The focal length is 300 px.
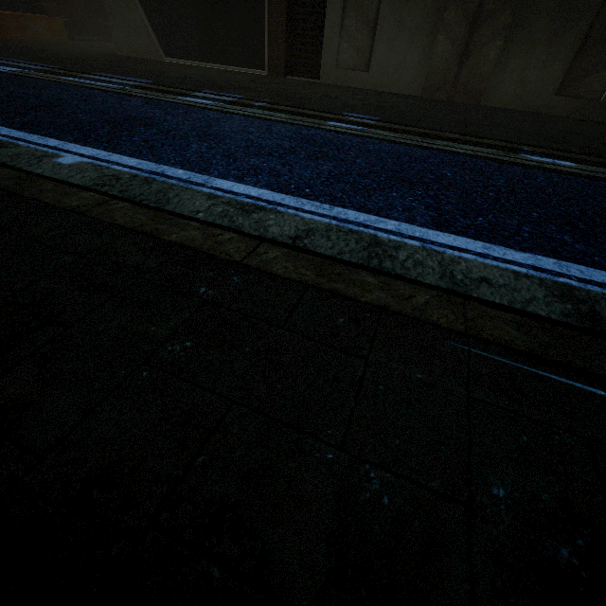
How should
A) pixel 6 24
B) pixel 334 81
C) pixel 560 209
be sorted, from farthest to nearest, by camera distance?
pixel 6 24, pixel 334 81, pixel 560 209

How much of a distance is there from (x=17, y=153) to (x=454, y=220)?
13.4 ft

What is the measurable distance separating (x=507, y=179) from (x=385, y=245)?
8.07 ft

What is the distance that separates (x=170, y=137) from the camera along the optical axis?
12.1 ft

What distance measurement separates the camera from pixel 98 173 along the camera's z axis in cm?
267

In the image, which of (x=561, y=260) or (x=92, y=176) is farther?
(x=92, y=176)

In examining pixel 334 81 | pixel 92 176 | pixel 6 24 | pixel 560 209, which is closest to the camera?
pixel 92 176

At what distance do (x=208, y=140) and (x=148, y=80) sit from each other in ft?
16.6

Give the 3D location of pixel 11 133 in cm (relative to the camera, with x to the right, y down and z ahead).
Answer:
(-319, -185, 332)

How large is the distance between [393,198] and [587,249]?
151 centimetres

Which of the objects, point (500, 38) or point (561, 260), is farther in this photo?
point (500, 38)

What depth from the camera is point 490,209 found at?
8.99ft

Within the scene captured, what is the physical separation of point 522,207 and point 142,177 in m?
3.48

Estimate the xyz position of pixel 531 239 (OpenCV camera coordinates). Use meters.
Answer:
(1.77, -0.50, 2.35)

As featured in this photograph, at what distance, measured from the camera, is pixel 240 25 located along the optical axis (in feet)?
30.8

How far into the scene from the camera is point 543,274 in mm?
1974

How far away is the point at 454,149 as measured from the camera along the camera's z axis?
4.38m

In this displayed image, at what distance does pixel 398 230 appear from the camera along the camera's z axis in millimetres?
2283

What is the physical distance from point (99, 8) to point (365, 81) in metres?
16.7

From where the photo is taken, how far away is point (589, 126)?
22.3ft

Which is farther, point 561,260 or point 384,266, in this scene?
point 561,260

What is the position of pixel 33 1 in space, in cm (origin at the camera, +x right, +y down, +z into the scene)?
(-1222, -1369, 1375)

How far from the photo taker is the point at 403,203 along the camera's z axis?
106 inches
